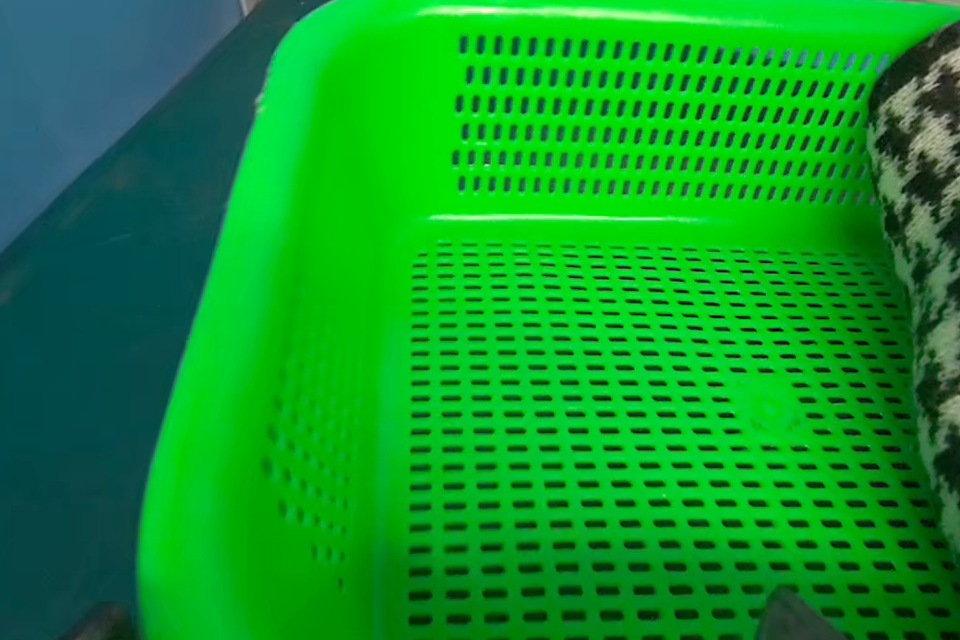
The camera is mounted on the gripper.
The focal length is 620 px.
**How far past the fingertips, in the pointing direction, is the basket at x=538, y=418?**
4.3 in

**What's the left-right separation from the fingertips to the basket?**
1.3 in right

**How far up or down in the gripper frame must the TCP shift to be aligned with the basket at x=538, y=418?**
2.5 in down

